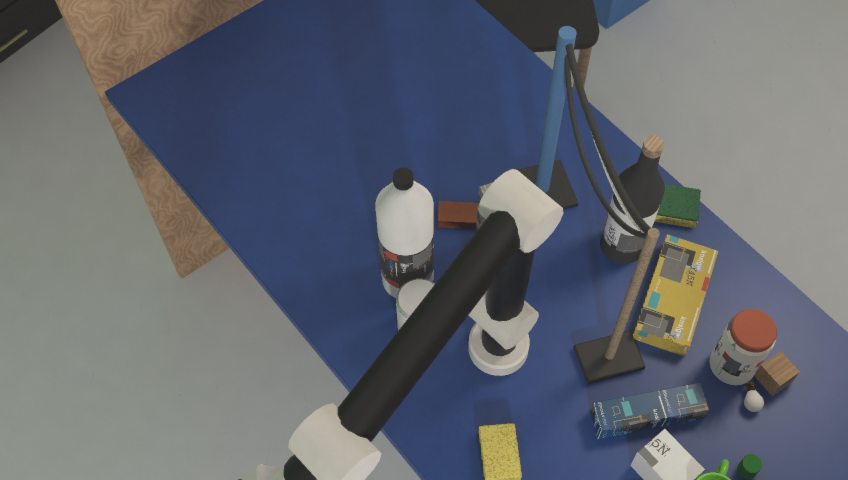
**Estimate the camera's range to the block near (457, 215). No need to be exact. Don't use digits.**
one hundred eighty centimetres

**How far away does the sponge near (679, 206) sit from the point where this was shot? No need to be exact. Don't use digits.**
one hundred eighty centimetres

**The spot at pixel (661, 297): less than 110 centimetres from camera?**
no

